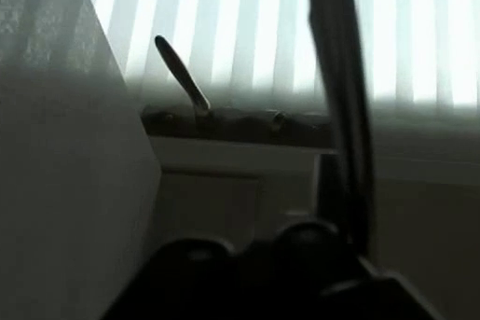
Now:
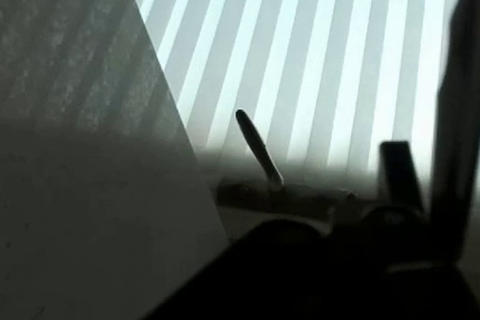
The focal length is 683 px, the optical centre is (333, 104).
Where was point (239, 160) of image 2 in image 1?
[161, 87]
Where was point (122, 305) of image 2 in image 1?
[68, 238]
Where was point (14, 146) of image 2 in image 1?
out of view
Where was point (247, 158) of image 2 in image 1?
[170, 84]
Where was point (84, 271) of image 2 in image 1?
[30, 207]
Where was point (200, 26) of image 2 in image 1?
out of view
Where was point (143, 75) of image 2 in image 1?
out of view
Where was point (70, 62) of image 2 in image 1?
out of view
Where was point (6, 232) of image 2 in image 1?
out of view
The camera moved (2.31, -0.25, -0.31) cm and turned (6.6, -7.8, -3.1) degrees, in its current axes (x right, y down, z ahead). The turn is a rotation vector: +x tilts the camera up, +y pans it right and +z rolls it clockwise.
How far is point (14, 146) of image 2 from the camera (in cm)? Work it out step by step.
Same point in image 1: out of view, so can't triangulate
Depth ≈ 28.8 cm
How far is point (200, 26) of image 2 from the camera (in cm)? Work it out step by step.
Same point in image 1: out of view, so can't triangulate
Depth ≈ 93.8 cm
